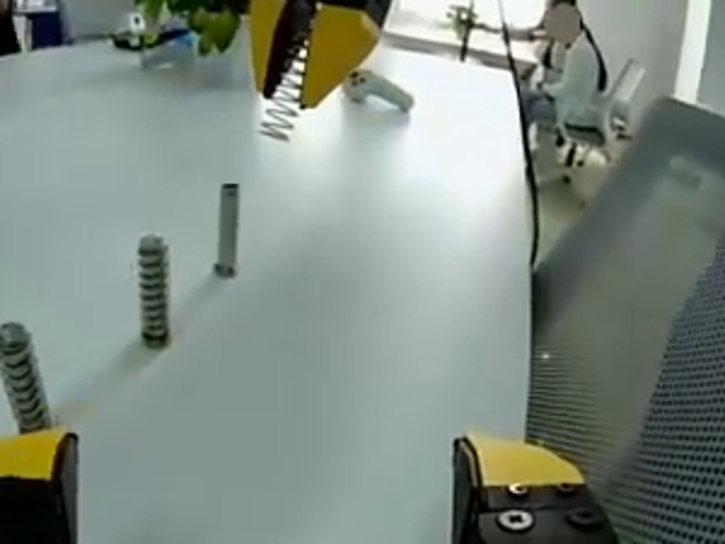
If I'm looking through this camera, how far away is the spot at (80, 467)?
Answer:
17.2 cm
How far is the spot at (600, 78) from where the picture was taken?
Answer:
305.5 cm
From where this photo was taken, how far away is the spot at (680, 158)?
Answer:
28.6 cm
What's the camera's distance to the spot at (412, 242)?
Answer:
40.3 cm
